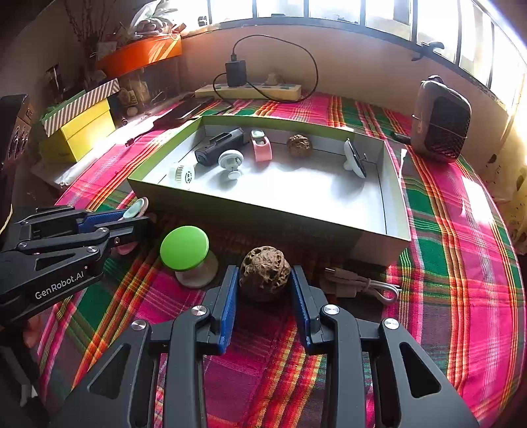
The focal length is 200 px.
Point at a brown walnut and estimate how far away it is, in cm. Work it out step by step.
Location: (265, 273)
Edges: (249, 299), (278, 249)
Size in the image = √((278 - 249)² + (299 - 249)²) = 58 px
Actual size ≈ 3.3 cm
Depth = focal length × actual size / size in the image = 200 × 3.3 / 58 = 11.4 cm
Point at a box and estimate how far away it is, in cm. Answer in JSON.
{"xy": [263, 213], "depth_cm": 13.3}
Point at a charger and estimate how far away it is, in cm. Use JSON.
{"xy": [236, 73], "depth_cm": 38.3}
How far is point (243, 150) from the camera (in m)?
0.238
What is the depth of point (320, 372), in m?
0.093
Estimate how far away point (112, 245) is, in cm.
11.0
